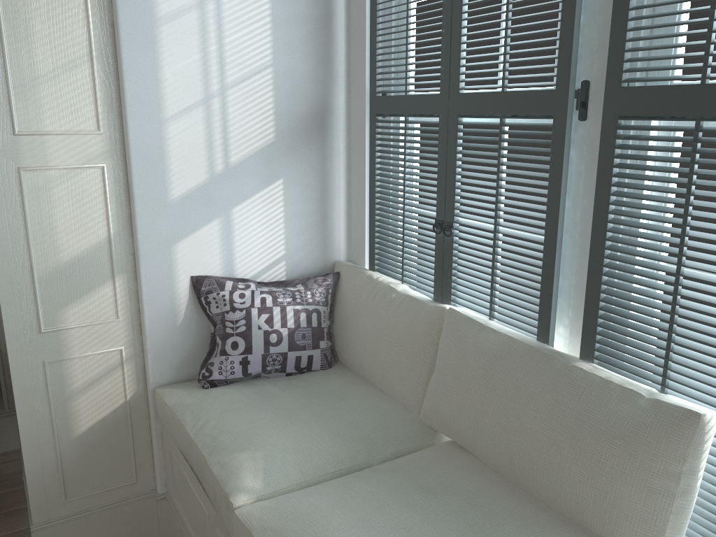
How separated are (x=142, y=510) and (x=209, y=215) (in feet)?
3.61

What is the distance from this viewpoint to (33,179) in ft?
6.06

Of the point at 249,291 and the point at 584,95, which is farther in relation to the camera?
the point at 249,291

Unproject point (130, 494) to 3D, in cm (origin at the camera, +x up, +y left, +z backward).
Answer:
(-81, 81, -221)

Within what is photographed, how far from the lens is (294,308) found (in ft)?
7.03

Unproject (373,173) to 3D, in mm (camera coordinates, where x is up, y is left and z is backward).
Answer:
(331, -55, -2165)

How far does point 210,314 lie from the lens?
2.13m

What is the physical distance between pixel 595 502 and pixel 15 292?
1697 mm

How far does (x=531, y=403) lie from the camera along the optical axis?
57.5 inches

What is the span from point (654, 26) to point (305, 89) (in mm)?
1244

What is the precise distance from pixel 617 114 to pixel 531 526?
91 cm

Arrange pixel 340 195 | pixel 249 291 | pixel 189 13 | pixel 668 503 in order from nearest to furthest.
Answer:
pixel 668 503 < pixel 189 13 < pixel 249 291 < pixel 340 195

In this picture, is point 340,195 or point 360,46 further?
point 340,195

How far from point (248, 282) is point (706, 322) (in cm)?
144

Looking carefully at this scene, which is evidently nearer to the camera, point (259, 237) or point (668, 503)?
point (668, 503)

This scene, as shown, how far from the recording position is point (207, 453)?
67.0 inches

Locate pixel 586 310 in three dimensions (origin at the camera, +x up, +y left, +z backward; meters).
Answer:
(-0.10, -0.53, -1.45)

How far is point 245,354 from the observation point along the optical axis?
206cm

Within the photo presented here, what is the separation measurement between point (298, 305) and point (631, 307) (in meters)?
1.14

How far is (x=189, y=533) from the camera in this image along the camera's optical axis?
6.55ft

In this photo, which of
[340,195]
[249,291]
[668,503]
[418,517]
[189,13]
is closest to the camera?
[668,503]

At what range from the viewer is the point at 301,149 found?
2227 mm

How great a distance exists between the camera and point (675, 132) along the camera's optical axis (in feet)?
4.31
